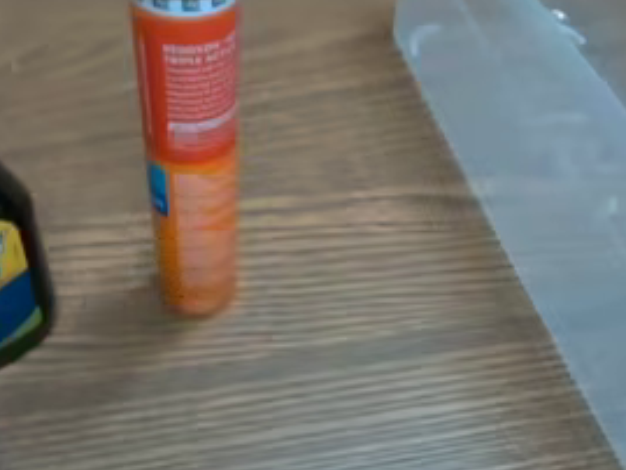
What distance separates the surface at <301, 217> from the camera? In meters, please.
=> 0.302 m
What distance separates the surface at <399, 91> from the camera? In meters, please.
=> 0.361 m
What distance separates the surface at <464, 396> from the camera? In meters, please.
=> 0.254 m
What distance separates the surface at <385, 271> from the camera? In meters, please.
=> 0.287 m
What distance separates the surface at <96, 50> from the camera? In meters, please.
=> 0.363 m
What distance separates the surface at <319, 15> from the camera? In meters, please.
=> 0.399 m
